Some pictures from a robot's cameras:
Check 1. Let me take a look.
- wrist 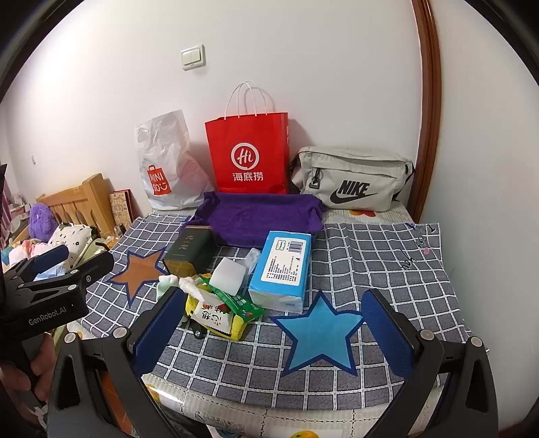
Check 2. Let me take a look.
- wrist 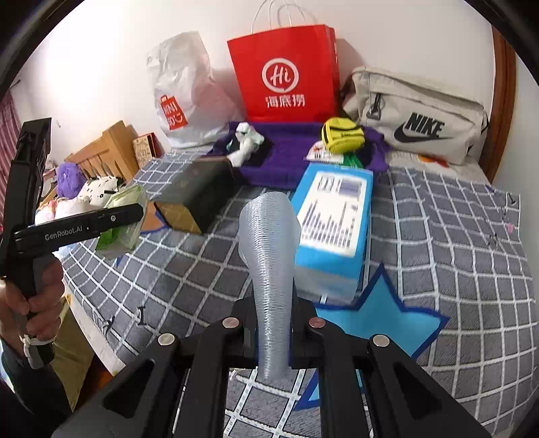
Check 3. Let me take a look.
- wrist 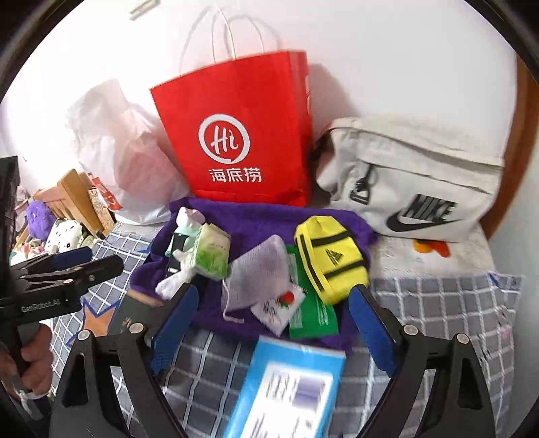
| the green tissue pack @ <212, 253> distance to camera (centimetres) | 28.7 |
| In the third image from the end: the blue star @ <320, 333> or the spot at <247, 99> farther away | spot at <247, 99> |
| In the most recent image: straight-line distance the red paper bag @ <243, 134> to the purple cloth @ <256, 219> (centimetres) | 15.0 |
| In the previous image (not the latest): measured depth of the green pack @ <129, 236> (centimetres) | 16.5 |
